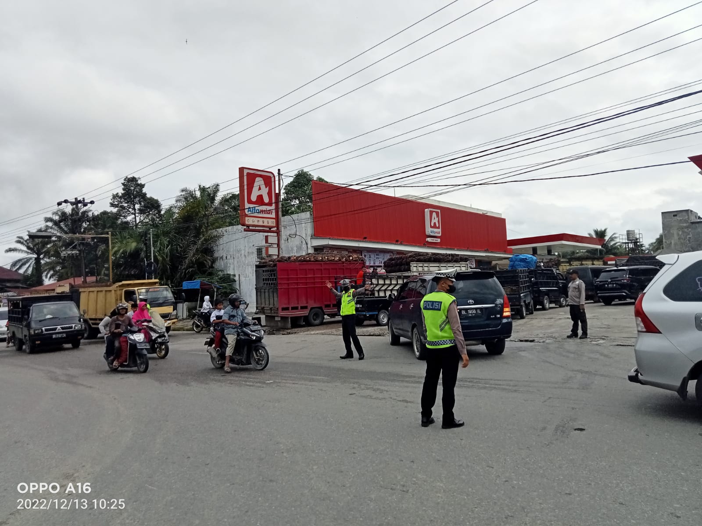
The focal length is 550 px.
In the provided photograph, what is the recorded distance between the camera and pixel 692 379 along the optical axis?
5.71 meters

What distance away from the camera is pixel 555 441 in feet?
17.5

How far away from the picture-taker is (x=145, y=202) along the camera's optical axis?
56.7 metres

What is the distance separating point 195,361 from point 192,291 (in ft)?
72.5

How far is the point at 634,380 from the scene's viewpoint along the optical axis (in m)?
6.30

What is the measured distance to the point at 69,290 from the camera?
2734cm

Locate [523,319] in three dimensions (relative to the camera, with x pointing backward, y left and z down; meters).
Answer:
(-19.72, -6.22, 2.05)

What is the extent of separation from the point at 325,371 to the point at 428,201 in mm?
34140

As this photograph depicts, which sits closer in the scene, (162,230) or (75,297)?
(75,297)

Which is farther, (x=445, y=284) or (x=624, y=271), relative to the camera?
(x=624, y=271)

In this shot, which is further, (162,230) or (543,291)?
(162,230)

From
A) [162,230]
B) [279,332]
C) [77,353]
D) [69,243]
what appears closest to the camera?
[77,353]

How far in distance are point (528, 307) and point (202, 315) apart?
1350cm

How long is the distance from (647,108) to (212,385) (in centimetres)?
1249

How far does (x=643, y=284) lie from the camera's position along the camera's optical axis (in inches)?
915

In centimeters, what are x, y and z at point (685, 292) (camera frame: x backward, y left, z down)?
(-584, -357, 31)

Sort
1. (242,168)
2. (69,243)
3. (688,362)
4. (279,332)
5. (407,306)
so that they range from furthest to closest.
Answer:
(69,243) → (242,168) → (279,332) → (407,306) → (688,362)

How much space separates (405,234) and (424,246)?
2320mm

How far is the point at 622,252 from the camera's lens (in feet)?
207

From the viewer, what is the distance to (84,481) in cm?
488

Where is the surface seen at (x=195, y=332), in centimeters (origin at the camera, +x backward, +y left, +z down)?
(-2436, 694, 308)

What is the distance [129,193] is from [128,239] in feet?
72.0

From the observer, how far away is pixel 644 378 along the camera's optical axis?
608 cm
